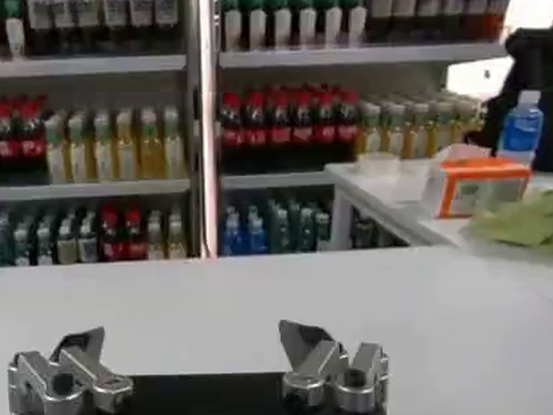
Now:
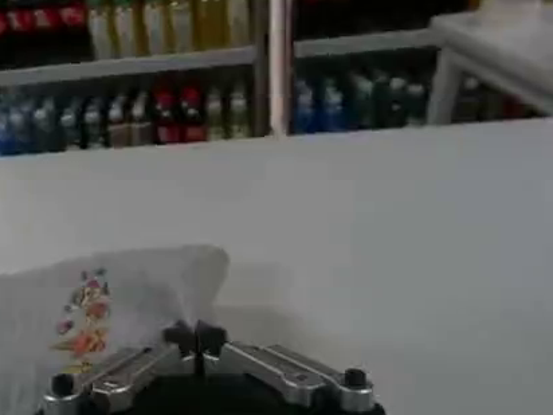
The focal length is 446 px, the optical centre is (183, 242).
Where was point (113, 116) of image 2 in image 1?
[62, 232]
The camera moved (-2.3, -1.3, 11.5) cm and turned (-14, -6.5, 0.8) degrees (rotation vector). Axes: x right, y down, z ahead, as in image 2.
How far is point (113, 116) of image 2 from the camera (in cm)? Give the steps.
In image 1: (62, 232)
Lens distortion: small
With the camera's turn undone = (62, 232) rotated by (14, 6.5, -0.8) degrees = (111, 123)
Shift in y = 123 - 116 = 7 px, too small to triangulate
Depth: about 112.4 cm
